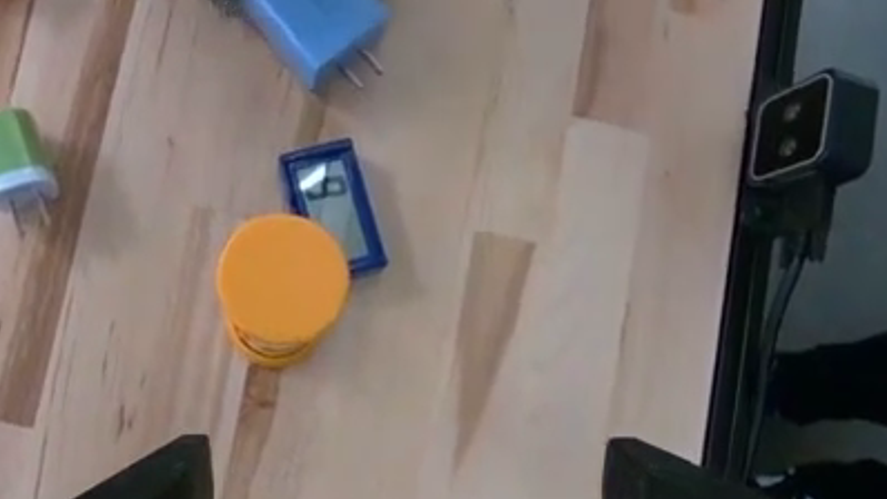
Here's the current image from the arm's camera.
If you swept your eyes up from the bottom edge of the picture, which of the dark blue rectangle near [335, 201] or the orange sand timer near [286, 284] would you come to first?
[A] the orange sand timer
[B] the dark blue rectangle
A
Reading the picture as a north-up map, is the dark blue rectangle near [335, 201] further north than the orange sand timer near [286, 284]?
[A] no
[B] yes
B
